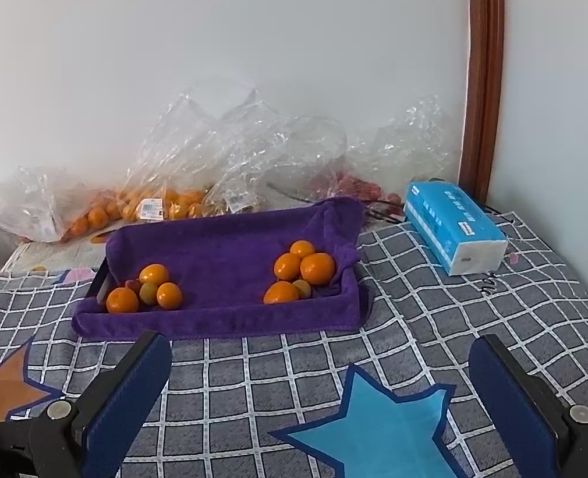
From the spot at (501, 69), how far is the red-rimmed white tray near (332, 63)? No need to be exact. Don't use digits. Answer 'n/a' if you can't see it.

n/a

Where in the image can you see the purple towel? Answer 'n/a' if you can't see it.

(227, 251)

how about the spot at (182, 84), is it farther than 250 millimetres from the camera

Yes.

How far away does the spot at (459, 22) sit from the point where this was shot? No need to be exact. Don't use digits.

Five hundred sixty-one millimetres.

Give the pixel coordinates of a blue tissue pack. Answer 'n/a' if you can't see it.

(457, 227)

